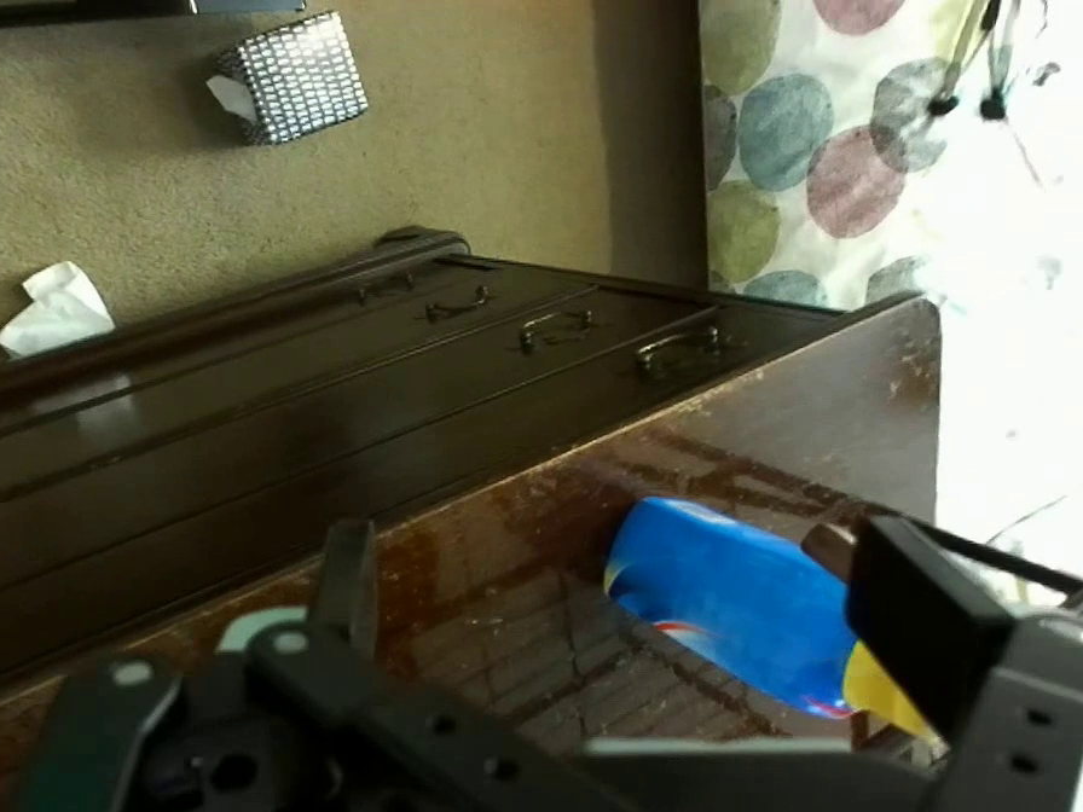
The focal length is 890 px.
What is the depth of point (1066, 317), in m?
1.501
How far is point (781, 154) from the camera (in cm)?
124.9
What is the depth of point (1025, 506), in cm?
158.5
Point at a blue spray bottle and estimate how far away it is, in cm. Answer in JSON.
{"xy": [735, 605], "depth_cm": 45.1}
